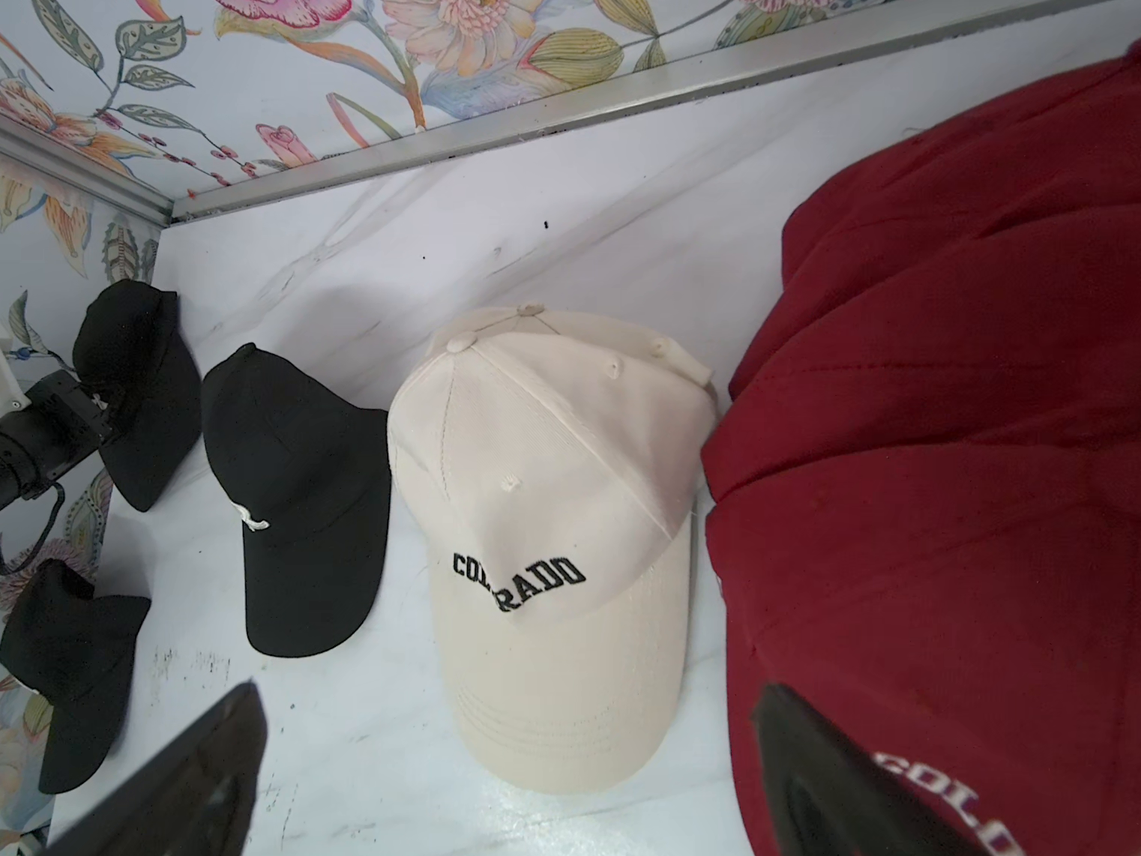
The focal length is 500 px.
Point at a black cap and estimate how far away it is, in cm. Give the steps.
Location: (292, 444)
Opposite edges: (291, 364), (308, 655)
Apparent size = √((308 - 291)² + (655 - 364)²) = 291 px
Physical size ≈ 20.2 cm
Depth = focal length × physical size / apparent size = 500 × 20.2 / 291 = 34.7 cm
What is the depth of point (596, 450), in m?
0.202
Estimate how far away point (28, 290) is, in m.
0.564
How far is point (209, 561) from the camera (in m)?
0.487
